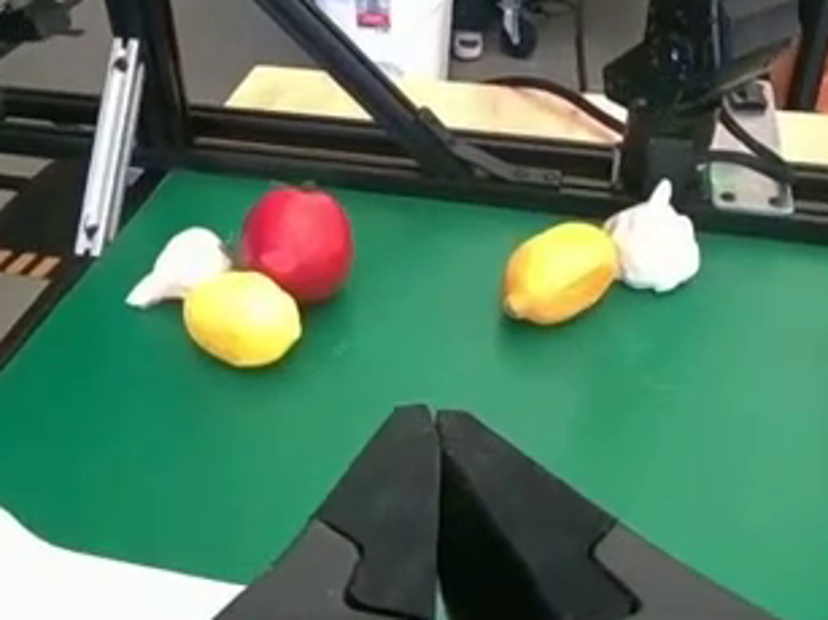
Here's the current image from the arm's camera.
Suppose the lens faces north horizontally: is the yellow lemon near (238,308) more to the west or east of the image centre? West
Within the frame, could more equal-width items be lined up side by side to the left of the yellow lemon than to its right? No
